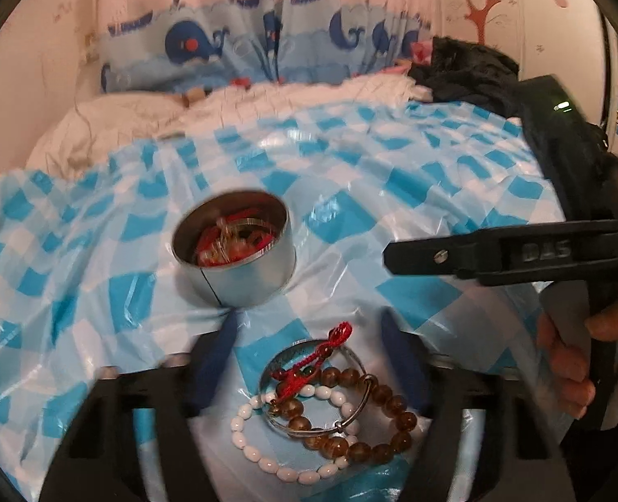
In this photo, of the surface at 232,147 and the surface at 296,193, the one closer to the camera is the surface at 296,193.
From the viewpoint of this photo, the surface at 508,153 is 15.3 in away.
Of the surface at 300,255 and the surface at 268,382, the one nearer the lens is the surface at 268,382.
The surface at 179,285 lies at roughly 8.1 in from the camera.
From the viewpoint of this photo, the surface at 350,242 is 8.8 in away.
